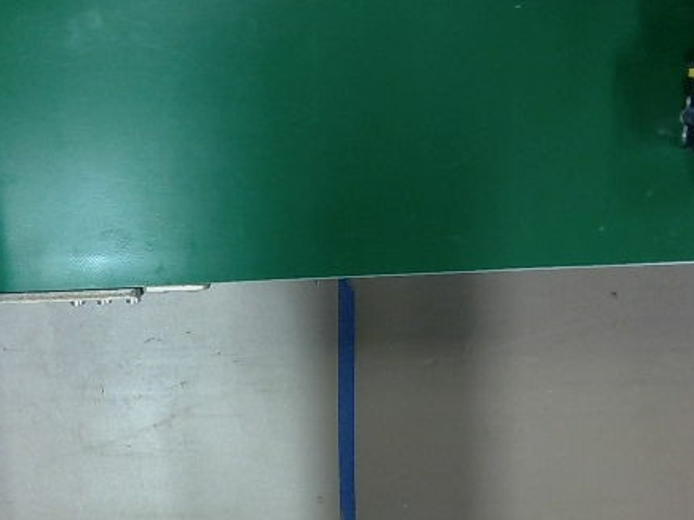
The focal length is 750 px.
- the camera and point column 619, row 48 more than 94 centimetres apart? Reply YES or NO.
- NO
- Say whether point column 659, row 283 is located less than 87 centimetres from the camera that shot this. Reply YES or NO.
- YES
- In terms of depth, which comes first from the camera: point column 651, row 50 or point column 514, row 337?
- Point column 651, row 50, it seems.
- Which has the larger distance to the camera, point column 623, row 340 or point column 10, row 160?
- I think point column 623, row 340.
